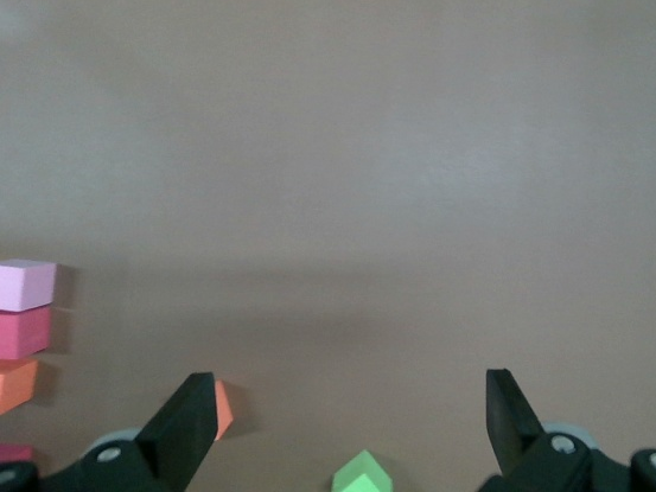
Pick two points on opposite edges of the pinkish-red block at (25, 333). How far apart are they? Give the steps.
Real size ≈ 6.4 cm
Edge pixels: (25, 311), (25, 356)
Size in pixels = 356 - 311 = 45 px
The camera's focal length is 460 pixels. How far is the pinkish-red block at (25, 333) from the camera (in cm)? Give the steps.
Depth = focal length · real size / size in pixels = 460 · 6.4 / 45 = 65.4 cm
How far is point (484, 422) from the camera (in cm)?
65.7
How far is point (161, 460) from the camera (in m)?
0.113
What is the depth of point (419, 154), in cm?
65.6
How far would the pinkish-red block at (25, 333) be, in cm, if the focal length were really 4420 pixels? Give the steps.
Depth = focal length · real size / size in pixels = 4420 · 6.4 / 45 = 628.6 cm
